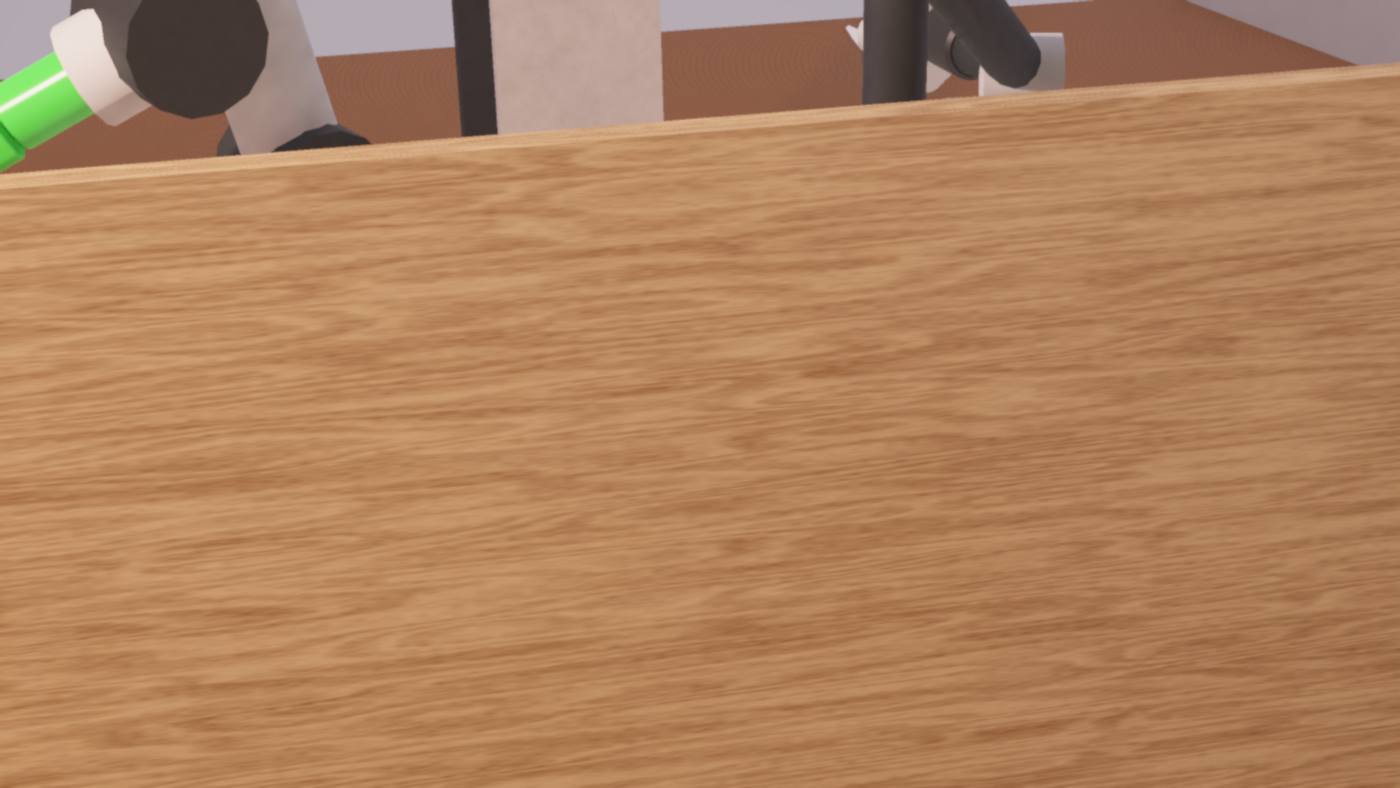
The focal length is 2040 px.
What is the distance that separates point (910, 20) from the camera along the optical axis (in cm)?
122.2

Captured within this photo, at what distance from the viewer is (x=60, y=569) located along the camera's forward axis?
0.926 meters

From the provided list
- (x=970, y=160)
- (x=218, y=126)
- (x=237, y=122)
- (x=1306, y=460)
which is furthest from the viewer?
(x=218, y=126)

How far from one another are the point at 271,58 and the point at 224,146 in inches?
4.87

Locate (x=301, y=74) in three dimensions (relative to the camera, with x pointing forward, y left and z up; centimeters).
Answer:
(159.2, 31.1, 25.0)

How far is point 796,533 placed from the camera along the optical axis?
993 mm

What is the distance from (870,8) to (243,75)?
0.479 meters

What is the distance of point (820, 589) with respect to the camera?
3.310 ft

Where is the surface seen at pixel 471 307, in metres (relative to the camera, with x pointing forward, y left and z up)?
(0.912, 0.102, 0.039)

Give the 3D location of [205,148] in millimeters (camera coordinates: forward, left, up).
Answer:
(5142, 1248, 620)

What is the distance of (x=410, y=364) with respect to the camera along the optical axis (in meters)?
0.918

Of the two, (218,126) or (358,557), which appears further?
(218,126)

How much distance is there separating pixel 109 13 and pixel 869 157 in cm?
70.9

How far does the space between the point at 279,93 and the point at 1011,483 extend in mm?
804

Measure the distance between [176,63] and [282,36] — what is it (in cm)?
17.0

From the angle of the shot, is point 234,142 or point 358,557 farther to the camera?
point 234,142

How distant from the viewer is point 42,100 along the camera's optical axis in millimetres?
1442

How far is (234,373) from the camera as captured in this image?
0.903 m

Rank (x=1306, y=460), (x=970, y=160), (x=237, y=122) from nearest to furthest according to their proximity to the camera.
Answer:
(x=970, y=160) < (x=1306, y=460) < (x=237, y=122)

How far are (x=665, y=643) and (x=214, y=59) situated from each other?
64.2 cm

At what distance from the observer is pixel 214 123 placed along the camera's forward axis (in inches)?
210.00

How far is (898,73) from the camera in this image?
1.237 metres

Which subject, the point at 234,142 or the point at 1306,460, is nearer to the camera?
the point at 1306,460
